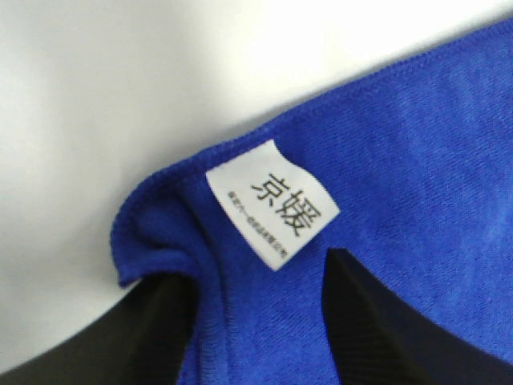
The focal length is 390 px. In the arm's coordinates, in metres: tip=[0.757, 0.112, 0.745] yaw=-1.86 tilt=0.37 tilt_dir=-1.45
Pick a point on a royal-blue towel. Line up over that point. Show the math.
Royal-blue towel: at (409, 143)
Where the gripper would land: (251, 274)
Error right in the picture ~ 0.060 m
Error up in the picture ~ 0.039 m
Picture right, in the arm's axes = (cos(yaw), sin(yaw)) = (cos(-1.86), sin(-1.86)) = (-0.285, -0.958)
Picture up, in the arm's axes = (-sin(yaw), cos(yaw)) = (0.958, -0.285)
Move = error right * picture right + error up * picture up = 0.060 * (-0.285, -0.958) + 0.039 * (0.958, -0.285) = (0.020, -0.069) m
Goal = tip + move = (0.757, 0.112) + (0.020, -0.069) = (0.777, 0.043) m
Length of the move = sqrt(0.020**2 + (-0.069)**2) = 0.072 m
Lined up to begin with (within 0.02 m)? 0.072 >= 0.02, so no
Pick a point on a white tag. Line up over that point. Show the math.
White tag: at (278, 206)
Where the gripper would land: (251, 274)
Error right in the picture ~ 0.006 m
Error up in the picture ~ 0.024 m
Picture right, in the arm's axes = (cos(yaw), sin(yaw)) = (cos(-1.86), sin(-1.86)) = (-0.285, -0.958)
Picture up, in the arm's axes = (-sin(yaw), cos(yaw)) = (0.958, -0.285)
Move = error right * picture right + error up * picture up = 0.006 * (-0.285, -0.958) + 0.024 * (0.958, -0.285) = (0.021, -0.013) m
Goal = tip + move = (0.757, 0.112) + (0.021, -0.013) = (0.778, 0.099) m
Length of the move = sqrt(0.021**2 + (-0.013)**2) = 0.025 m
Lined up to begin with (within 0.02 m)? 0.025 >= 0.02, so no
